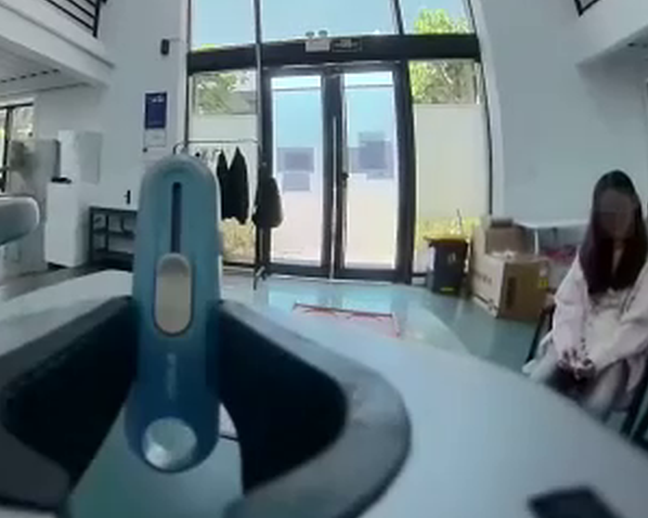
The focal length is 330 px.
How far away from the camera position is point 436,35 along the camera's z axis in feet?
10.778

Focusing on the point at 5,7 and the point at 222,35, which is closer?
the point at 5,7

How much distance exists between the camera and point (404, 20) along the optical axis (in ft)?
10.722

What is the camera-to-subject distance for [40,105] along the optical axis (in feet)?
9.487

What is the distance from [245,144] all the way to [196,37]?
1513 millimetres

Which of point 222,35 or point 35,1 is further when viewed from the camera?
point 222,35

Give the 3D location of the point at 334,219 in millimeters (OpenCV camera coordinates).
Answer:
(125, -418, 3767)

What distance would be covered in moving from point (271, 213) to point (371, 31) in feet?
7.700

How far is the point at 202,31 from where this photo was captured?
309.1 cm

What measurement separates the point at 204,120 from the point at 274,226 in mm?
1486

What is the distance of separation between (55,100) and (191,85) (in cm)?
197.9

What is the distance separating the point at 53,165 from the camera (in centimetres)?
276.7

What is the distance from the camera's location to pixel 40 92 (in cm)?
284.1

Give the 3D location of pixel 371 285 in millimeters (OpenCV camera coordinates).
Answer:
(513, 282, 3873)

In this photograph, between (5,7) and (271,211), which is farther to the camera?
(271,211)

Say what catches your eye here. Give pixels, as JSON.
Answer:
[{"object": "blue utility knife", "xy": [172, 245]}]

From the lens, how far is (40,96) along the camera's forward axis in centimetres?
285.9

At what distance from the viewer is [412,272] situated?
3919 mm
